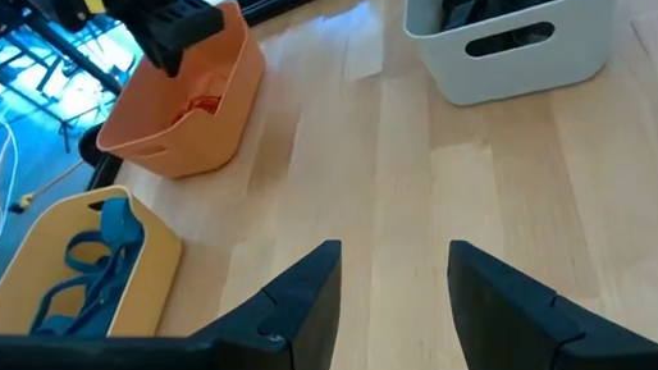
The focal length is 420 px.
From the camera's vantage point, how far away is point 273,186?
402mm

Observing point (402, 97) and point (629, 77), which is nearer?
point (629, 77)

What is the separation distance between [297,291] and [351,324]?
0.733 feet

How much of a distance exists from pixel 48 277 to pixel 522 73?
46.8 centimetres

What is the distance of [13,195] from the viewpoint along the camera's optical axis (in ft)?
10.216

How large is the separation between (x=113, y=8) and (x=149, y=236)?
0.644 ft

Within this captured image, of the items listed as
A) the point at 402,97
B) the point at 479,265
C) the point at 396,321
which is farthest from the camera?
the point at 402,97

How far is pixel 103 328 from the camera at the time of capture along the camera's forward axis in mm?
356

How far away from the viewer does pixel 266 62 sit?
537 mm

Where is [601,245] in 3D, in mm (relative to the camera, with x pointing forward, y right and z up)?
(234, 160, -35)

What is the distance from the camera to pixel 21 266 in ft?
1.325

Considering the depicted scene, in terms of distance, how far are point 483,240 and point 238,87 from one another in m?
0.313

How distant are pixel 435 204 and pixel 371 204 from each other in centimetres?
5.3

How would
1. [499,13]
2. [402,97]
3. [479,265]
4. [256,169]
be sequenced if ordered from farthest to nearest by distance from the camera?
[256,169] > [402,97] > [499,13] > [479,265]

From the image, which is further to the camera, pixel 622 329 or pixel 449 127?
pixel 449 127

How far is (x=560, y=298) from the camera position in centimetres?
7.3

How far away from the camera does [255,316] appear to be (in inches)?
2.63

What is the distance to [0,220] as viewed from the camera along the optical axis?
298.6 cm

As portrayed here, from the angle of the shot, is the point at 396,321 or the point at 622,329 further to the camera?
the point at 396,321

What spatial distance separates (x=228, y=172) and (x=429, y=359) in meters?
0.289

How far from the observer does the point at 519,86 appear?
1.008ft

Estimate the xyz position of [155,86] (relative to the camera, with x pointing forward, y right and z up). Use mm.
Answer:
(536, -217, 124)

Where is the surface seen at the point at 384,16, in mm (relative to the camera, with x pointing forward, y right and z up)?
(467, 63, 190)
